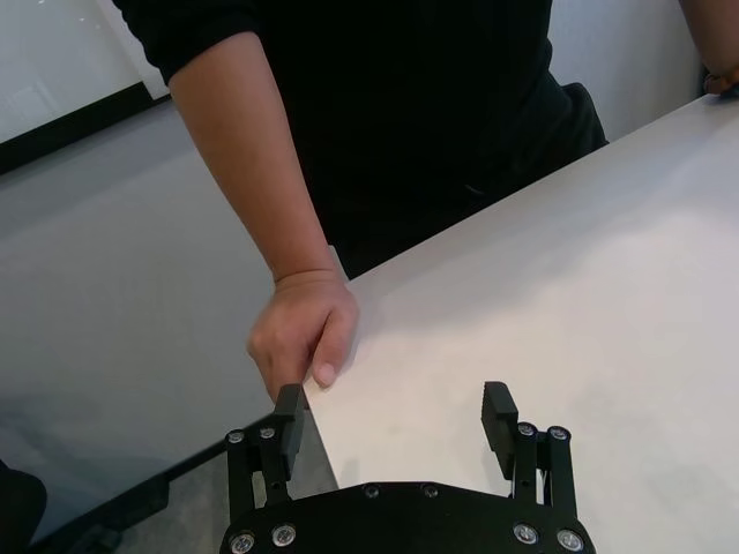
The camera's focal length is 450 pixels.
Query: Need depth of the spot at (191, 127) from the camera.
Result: 36.2 cm
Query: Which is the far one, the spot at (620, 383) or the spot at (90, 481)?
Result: The spot at (90, 481)
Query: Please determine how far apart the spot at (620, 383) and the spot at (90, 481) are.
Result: 162.7 cm
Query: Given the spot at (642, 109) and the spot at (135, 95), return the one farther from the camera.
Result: The spot at (642, 109)
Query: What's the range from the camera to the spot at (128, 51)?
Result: 97.1 cm
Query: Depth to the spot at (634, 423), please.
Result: 21.9 cm
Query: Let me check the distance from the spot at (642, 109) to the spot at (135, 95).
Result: 150.6 cm
